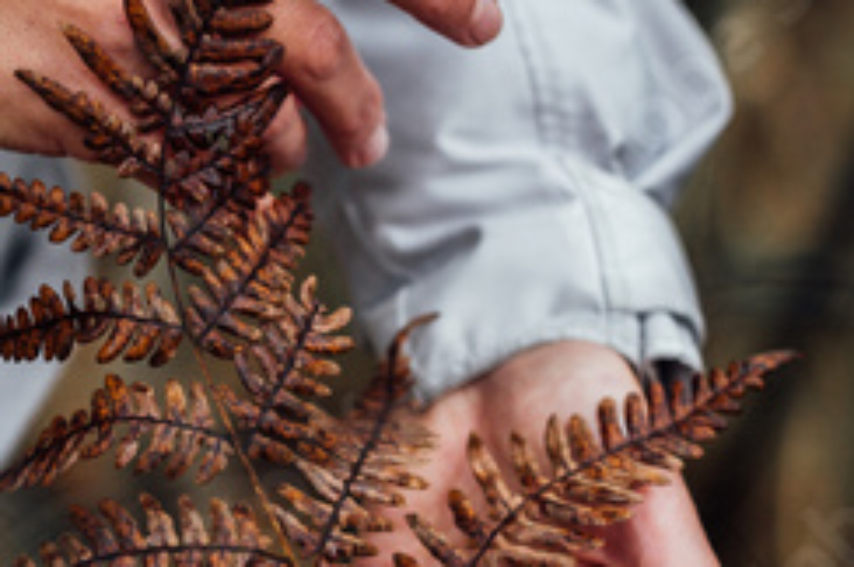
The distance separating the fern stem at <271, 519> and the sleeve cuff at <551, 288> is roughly 27 cm.
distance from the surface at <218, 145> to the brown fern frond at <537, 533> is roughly 14 cm
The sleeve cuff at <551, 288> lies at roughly 75 cm from the camera.
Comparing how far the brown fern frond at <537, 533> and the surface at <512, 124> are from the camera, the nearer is the brown fern frond at <537, 533>.
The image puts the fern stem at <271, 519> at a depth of 51 cm.
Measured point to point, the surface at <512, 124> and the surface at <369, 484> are 32 cm apart.
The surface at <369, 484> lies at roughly 52 cm from the camera.
